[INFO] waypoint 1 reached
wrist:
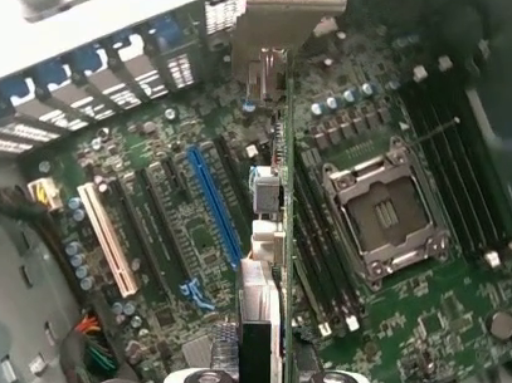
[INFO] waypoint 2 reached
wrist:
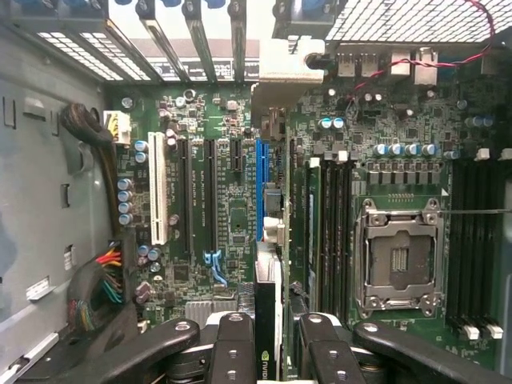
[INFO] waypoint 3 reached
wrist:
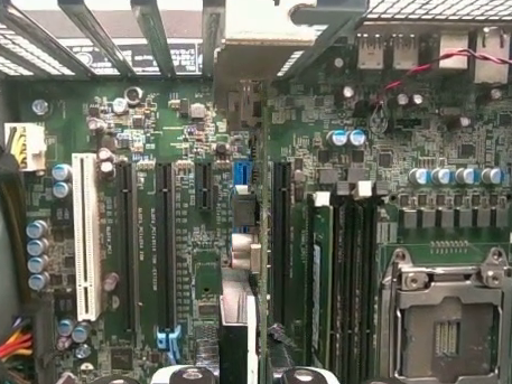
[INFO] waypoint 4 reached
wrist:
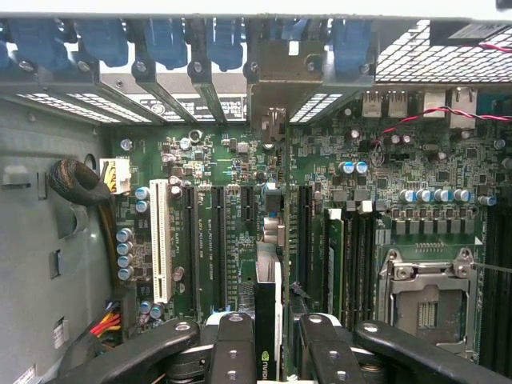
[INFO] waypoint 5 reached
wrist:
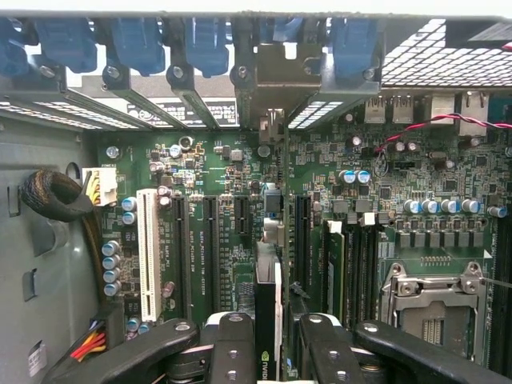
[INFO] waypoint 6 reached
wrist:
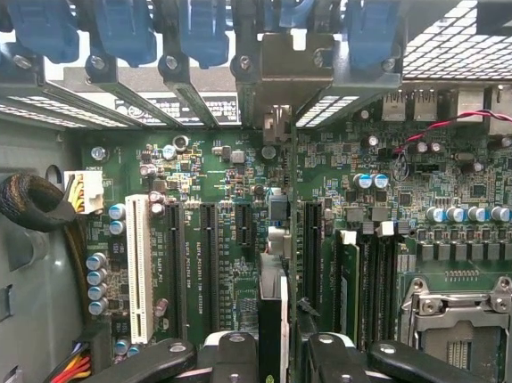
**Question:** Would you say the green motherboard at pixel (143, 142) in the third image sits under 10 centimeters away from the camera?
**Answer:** no

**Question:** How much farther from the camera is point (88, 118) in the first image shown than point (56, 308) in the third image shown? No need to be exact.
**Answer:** 11 centimeters

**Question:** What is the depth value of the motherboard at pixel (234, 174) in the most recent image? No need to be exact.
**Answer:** 21 centimeters

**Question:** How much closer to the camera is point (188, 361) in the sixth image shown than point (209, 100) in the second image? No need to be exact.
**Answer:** 15 centimeters

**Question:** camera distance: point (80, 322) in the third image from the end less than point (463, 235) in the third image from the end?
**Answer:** yes

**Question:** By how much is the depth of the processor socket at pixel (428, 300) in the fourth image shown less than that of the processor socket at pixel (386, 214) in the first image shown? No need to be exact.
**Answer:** 14 centimeters

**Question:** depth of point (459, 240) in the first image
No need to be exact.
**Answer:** 38 centimeters

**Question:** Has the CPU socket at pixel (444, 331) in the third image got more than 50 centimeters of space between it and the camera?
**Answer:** no

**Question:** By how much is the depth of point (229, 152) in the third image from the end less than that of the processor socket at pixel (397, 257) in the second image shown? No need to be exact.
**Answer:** 4 centimeters

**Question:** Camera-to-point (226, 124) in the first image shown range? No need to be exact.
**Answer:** 37 centimeters

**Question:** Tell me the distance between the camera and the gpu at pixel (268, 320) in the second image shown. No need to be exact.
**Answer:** 12 centimeters

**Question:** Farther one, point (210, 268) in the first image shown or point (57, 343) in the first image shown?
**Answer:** point (210, 268) in the first image shown

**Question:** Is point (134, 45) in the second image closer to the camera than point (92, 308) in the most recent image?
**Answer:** yes

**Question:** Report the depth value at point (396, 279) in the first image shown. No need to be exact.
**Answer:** 38 centimeters

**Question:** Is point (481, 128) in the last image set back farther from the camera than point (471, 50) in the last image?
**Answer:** yes

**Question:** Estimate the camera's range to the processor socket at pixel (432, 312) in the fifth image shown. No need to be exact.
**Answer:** 22 centimeters

